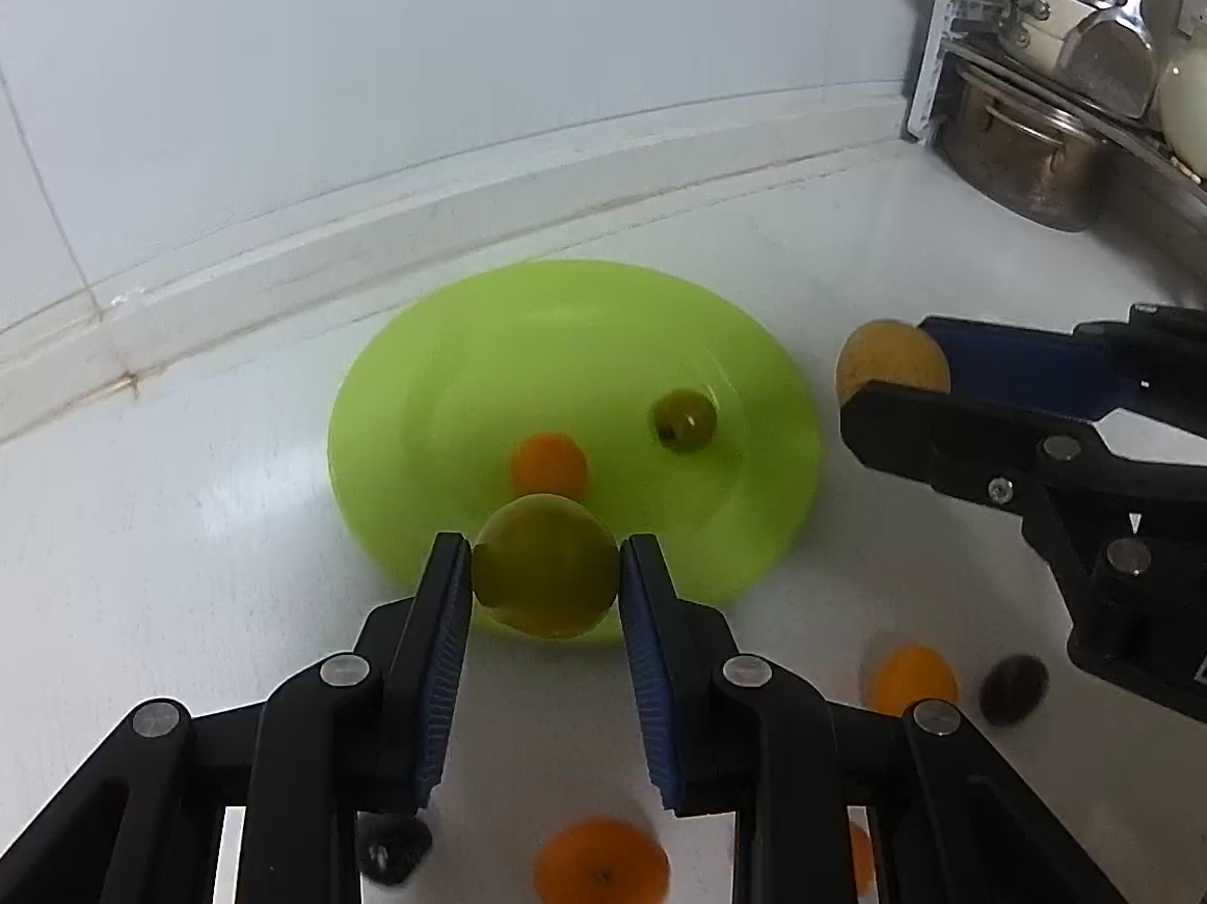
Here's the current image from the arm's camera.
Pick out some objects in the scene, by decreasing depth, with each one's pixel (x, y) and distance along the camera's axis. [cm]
- stainless steel pot: [1033, 158], 41.5 cm
- green plate: [427, 421], 29.0 cm
- black round fruit: [1017, 684], 17.0 cm
- black round fruit: [390, 848], 15.2 cm

